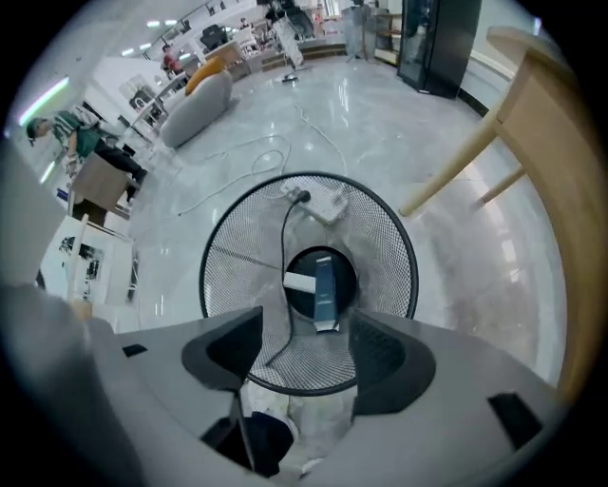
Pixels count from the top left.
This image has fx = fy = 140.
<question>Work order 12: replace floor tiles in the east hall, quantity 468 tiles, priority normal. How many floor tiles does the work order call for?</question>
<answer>The work order calls for 468 tiles.</answer>
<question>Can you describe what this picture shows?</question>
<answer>A gripper is held over a round mesh bin with a dark blue object and a white object inside, in a bright room with a shiny pale floor, a grey sofa and wooden furniture.</answer>
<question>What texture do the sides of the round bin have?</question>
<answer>A fine wire mesh</answer>
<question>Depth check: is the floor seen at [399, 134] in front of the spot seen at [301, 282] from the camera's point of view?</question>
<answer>no</answer>
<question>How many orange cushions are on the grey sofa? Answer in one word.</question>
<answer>One</answer>
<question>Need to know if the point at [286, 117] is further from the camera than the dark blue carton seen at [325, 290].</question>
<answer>yes</answer>
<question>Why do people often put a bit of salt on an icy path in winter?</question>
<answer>Salt lowers the freezing point of water, so it helps the ice melt and makes the path less slippery.</answer>
